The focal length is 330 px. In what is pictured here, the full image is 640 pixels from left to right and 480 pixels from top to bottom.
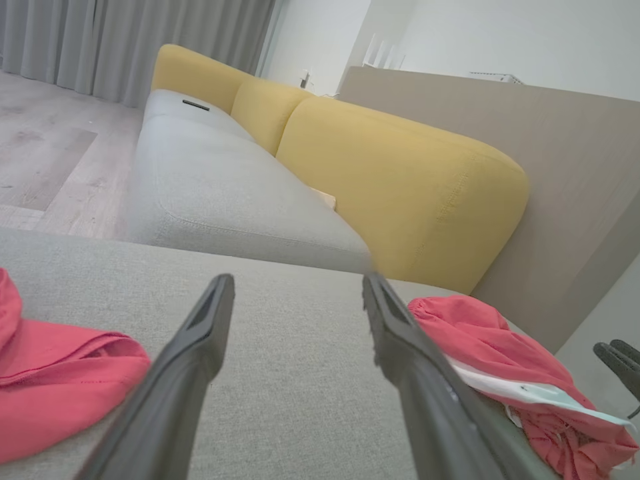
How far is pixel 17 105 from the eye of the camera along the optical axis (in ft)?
6.201

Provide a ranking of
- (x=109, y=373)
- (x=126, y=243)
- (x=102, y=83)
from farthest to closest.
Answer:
(x=102, y=83) → (x=126, y=243) → (x=109, y=373)

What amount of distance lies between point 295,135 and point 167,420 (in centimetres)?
158.9

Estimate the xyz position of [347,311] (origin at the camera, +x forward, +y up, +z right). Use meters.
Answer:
(0.422, -0.092, 0.035)

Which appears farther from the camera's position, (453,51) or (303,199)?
(453,51)

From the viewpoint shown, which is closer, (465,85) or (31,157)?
(465,85)

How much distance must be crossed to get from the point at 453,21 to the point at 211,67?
1771mm

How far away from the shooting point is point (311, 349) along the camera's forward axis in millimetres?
320

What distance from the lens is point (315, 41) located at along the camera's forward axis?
2.313m

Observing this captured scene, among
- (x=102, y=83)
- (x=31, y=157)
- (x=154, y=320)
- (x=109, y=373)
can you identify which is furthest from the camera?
(x=102, y=83)

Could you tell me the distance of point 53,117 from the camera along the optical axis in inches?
75.76

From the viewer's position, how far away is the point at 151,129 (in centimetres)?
117.0

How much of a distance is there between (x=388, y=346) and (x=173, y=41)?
386.2 cm

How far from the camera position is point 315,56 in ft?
7.451

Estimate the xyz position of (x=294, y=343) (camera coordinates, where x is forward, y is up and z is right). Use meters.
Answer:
(0.318, -0.103, -0.026)

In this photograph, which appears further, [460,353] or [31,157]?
[31,157]

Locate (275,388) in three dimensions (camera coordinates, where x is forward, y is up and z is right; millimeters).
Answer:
(260, -122, -37)

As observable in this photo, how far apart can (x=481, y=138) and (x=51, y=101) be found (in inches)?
113.29

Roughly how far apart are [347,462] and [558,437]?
23.5cm

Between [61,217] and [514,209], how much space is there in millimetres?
1364

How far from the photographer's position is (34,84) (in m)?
2.527

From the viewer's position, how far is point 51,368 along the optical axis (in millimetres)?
181

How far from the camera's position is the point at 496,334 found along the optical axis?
1.205 ft
